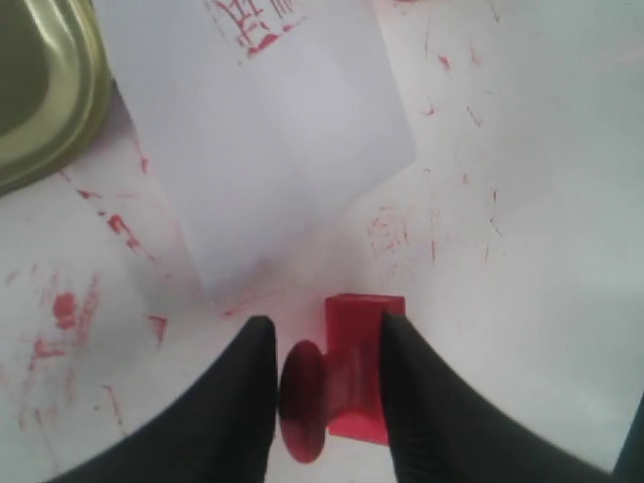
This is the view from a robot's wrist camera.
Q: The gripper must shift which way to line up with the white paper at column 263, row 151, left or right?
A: I'd say left.
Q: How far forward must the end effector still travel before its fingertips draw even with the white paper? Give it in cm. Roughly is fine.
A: Looks like 4 cm.
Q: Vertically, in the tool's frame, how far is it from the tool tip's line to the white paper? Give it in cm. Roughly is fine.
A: A correction of 4 cm up.
